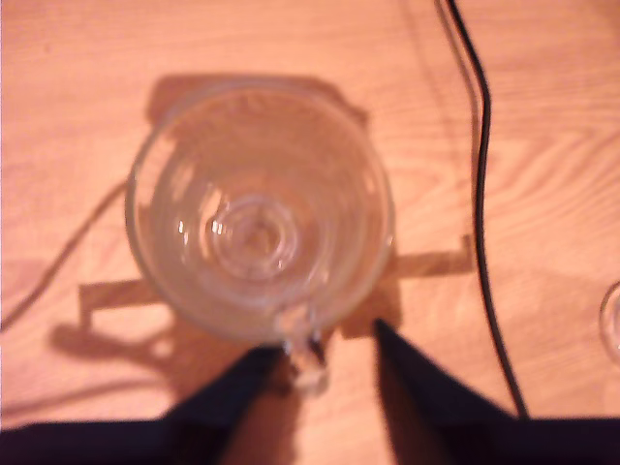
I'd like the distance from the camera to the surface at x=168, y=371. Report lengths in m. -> 0.201 metres
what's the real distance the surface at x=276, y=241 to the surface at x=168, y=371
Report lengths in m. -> 0.077 metres
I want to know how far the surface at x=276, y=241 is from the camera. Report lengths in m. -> 0.211 metres
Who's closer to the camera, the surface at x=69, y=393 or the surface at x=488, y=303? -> the surface at x=69, y=393
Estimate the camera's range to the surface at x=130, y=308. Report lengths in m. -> 0.200 metres
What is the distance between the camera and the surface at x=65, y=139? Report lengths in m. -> 0.203 metres
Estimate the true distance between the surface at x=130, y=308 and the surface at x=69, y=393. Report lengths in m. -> 0.044 metres
